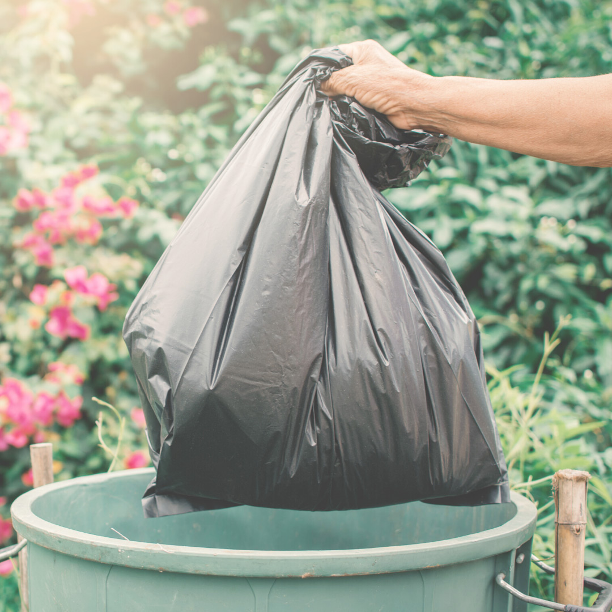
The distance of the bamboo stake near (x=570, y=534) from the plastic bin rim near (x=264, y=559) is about 17.0in.
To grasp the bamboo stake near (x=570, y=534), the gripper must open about 1.4in.
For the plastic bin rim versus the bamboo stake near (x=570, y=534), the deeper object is the bamboo stake.
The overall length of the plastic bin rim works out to 21.8in.
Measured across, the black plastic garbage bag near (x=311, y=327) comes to 16.6in.
